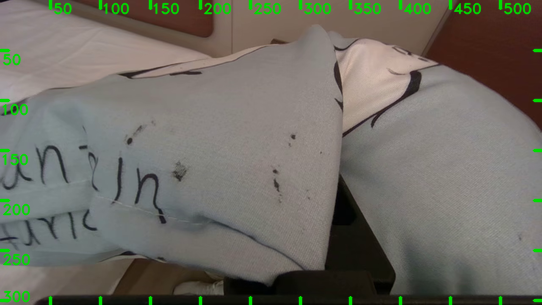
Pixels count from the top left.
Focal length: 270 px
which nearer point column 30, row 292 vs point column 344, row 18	Point column 30, row 292.
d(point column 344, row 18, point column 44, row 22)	90.9 centimetres.
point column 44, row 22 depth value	85.9 centimetres.
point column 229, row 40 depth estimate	83.6 centimetres.
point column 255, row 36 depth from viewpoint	79.9 centimetres.
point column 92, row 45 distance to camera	81.9 centimetres.
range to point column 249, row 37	80.9 centimetres.
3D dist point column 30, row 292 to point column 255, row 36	76.3 centimetres.
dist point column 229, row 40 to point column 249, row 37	6.7 centimetres.
